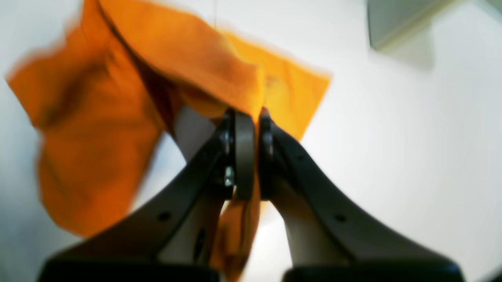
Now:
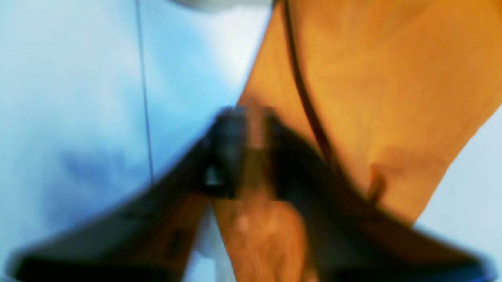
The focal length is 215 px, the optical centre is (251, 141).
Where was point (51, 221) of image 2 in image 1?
out of view
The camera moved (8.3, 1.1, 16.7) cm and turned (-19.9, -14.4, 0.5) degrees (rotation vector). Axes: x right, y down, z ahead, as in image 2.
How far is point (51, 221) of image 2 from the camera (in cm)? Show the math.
In image 1: out of view, so can't triangulate
Estimated depth ~ 15.0 cm
